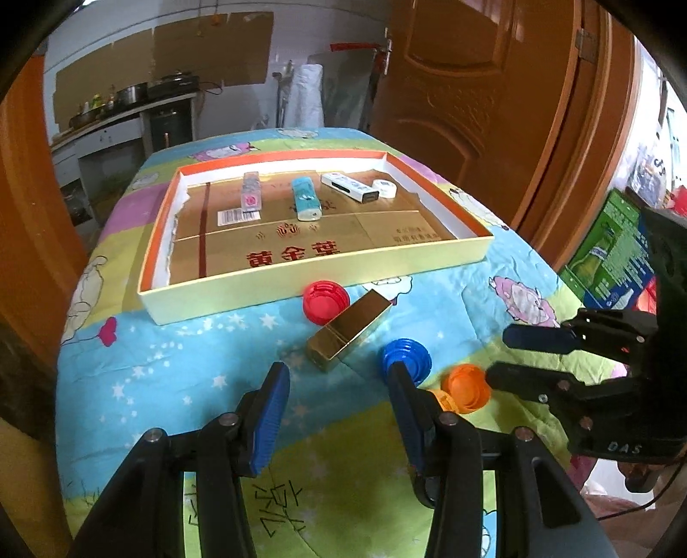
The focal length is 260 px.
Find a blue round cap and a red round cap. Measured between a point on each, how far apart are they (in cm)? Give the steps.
Blue round cap: at (406, 351), depth: about 15.7 cm
Red round cap: at (325, 299), depth: about 17.4 cm
Difference across the image: about 6.0 cm
Depth difference = 17.4 - 15.7 = 1.7 cm
Straight-line distance = sqrt(difference across the image^2 + depth difference^2) = sqrt(6.0^2 + 1.7^2) = 6.2 cm
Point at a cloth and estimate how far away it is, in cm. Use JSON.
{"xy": [132, 374], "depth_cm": 12.1}
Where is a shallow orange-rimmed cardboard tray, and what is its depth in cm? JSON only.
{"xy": [163, 297], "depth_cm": 13.4}
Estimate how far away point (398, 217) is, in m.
0.27
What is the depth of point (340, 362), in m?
0.15
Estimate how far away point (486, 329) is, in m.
0.18
